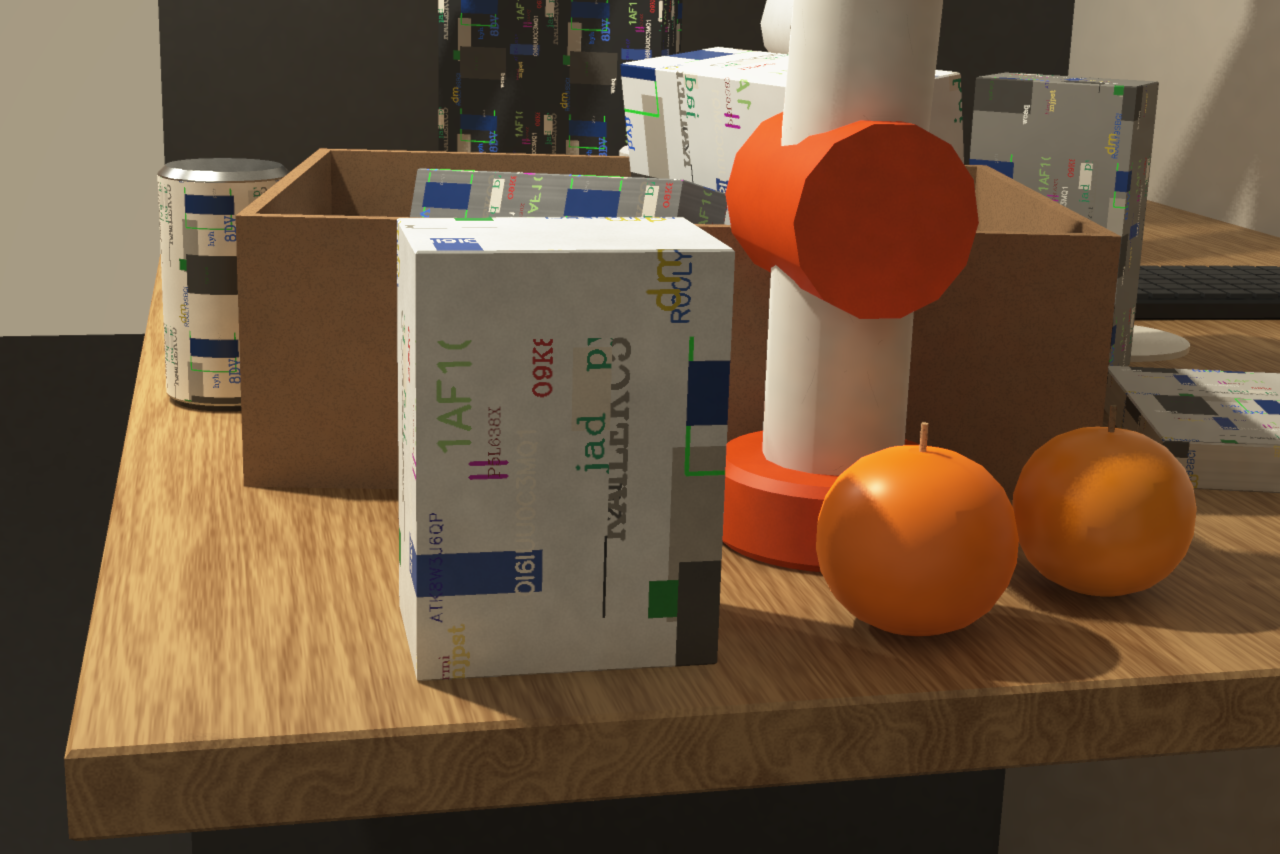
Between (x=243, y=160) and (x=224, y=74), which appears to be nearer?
(x=243, y=160)

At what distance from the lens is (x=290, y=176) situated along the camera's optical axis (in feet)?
2.89

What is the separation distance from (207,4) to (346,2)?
137 millimetres

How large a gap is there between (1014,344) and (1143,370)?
8.18 inches

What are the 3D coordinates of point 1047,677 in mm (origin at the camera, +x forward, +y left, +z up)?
(601, -138, -85)

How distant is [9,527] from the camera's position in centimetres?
357.6

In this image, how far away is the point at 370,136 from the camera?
6.036ft

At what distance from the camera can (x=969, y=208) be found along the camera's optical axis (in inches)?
26.55

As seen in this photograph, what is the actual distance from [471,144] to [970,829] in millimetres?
1264

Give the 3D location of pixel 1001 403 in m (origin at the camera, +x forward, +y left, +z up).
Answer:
(0.786, -0.160, 0.010)

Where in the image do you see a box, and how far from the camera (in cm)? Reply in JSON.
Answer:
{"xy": [561, 443], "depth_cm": 57.1}

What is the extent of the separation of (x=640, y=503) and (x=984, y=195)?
48.0cm

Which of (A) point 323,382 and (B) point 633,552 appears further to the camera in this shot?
(A) point 323,382

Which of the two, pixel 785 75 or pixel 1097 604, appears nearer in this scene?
pixel 1097 604

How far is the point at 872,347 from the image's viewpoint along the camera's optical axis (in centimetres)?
69.2

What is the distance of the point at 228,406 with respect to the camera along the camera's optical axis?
35.53 inches

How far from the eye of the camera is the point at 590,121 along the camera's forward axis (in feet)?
4.29

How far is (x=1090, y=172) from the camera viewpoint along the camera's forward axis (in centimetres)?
100.1
